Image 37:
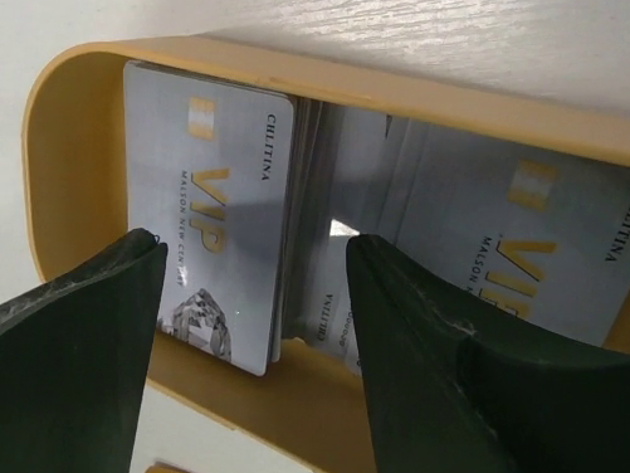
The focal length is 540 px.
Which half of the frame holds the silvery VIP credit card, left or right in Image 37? left
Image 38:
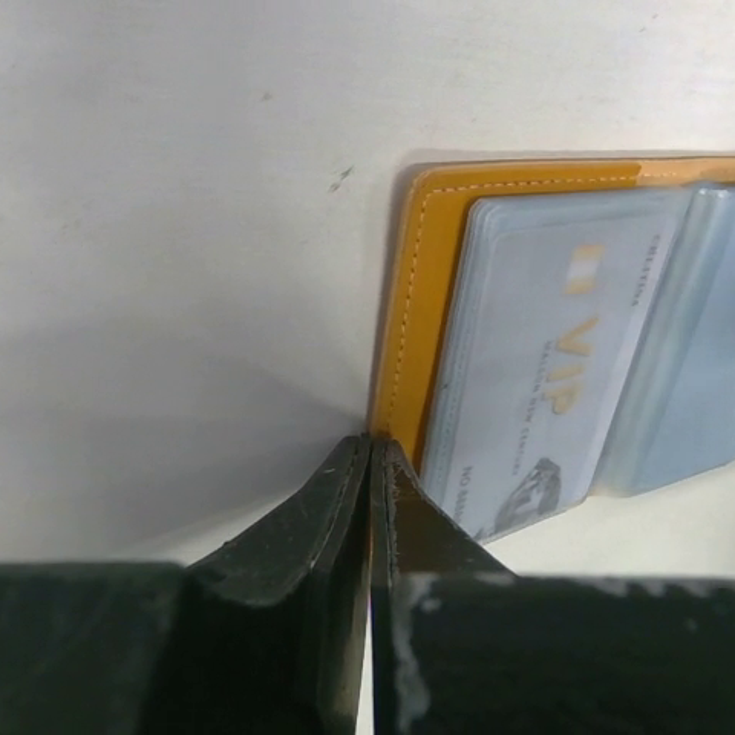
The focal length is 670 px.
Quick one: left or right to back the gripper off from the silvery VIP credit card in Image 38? left
